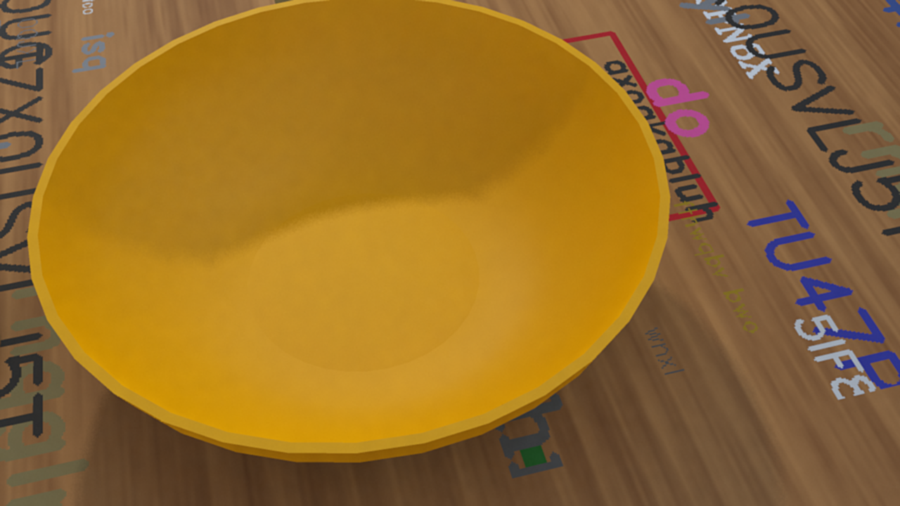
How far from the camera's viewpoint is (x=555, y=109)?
36.5 cm

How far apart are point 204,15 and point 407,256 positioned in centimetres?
17.5

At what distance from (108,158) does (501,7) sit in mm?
196

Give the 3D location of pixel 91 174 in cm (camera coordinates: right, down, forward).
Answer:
(-11.7, -2.6, 33.7)

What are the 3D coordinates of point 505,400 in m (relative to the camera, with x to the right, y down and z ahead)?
(0.016, 0.042, 0.295)

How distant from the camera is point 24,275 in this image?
14.17 inches

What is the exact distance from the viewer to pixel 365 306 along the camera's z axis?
0.344 meters

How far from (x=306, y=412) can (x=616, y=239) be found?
111 mm

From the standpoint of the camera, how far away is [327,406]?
315 millimetres

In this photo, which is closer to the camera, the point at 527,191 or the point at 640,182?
the point at 640,182

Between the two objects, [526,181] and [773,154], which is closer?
[526,181]

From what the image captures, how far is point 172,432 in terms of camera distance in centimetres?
31.7

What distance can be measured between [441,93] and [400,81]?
1.6 centimetres

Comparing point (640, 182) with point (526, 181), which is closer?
point (640, 182)

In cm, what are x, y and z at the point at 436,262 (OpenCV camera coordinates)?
(-0.4, 0.3, 35.6)

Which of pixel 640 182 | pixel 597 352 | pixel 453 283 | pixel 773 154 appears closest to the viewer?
pixel 597 352

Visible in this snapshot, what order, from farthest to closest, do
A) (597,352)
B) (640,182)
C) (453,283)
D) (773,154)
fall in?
1. (773,154)
2. (453,283)
3. (640,182)
4. (597,352)

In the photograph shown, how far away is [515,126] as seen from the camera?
1.229ft

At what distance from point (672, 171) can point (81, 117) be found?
0.212m

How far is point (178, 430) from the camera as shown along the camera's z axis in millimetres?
266

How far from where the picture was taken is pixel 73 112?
16.41 inches

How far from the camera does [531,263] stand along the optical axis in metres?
0.350

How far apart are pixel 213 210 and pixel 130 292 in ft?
0.165
